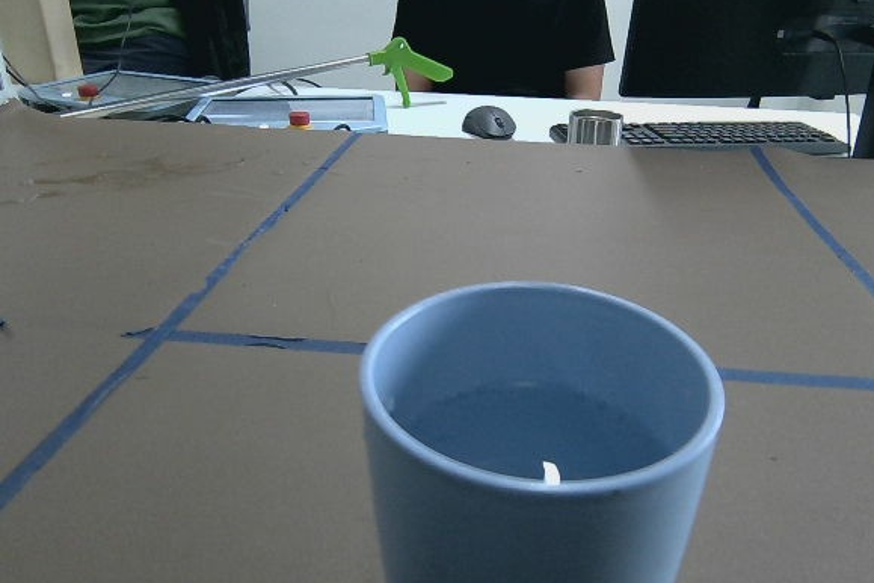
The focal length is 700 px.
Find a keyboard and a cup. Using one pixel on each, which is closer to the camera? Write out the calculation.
Keyboard: at (705, 136), depth ≈ 107.3 cm
Cup: at (545, 416), depth ≈ 19.4 cm
Depths: 19.4 < 107.3
Closer: cup
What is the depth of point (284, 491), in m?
0.263
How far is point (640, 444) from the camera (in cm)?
17.7
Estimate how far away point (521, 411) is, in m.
0.195
